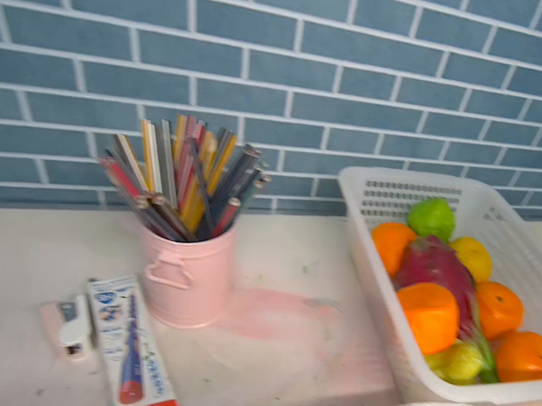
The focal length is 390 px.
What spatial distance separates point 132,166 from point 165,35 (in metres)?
0.193

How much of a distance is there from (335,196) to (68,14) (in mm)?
400

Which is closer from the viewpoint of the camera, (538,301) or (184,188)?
(184,188)

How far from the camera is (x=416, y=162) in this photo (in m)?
0.654

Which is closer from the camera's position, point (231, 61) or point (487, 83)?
point (231, 61)

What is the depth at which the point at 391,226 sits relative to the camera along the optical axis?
1.651ft

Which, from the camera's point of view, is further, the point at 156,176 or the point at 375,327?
the point at 375,327

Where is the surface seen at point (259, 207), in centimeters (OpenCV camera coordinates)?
(-1.4, 1.2, 65.6)

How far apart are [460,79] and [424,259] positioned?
30.5 centimetres

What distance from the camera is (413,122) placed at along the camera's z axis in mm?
612

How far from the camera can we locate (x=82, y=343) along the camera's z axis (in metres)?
0.388

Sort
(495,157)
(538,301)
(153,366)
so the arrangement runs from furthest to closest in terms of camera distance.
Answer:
1. (495,157)
2. (538,301)
3. (153,366)

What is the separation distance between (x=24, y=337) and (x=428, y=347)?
1.291ft

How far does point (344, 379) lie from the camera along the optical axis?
400mm

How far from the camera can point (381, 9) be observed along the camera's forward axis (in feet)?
1.706

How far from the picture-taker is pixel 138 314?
42.8 cm

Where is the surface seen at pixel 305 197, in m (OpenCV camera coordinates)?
(0.061, -0.004, 0.659)

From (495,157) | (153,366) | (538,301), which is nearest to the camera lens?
(153,366)

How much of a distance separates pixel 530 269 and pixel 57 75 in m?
0.621

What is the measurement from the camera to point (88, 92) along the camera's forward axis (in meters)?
0.533

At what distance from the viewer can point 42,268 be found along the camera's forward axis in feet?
1.599

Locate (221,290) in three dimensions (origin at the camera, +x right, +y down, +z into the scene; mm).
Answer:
(-50, 91, 428)

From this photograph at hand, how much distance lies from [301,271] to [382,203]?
16.5 cm
